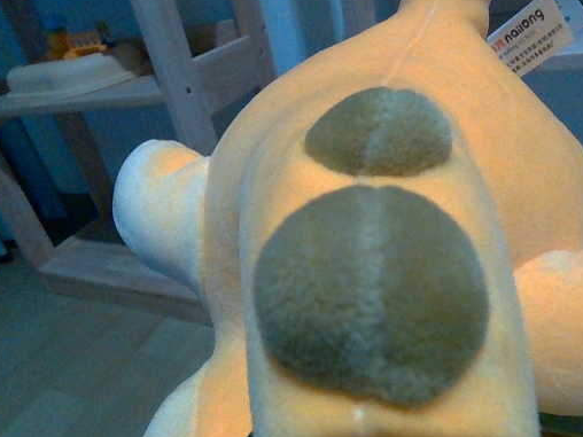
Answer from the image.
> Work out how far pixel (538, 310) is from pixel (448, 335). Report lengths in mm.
48 mm
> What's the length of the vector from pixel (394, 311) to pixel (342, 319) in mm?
8 mm
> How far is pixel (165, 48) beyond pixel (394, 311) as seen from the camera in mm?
606 mm
